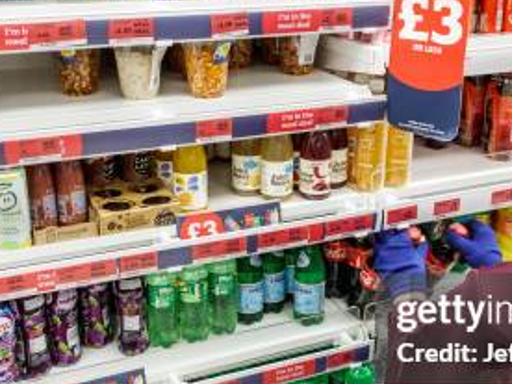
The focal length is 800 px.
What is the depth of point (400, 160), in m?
2.488
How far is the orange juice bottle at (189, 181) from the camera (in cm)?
226.4
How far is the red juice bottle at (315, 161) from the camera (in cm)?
241.4
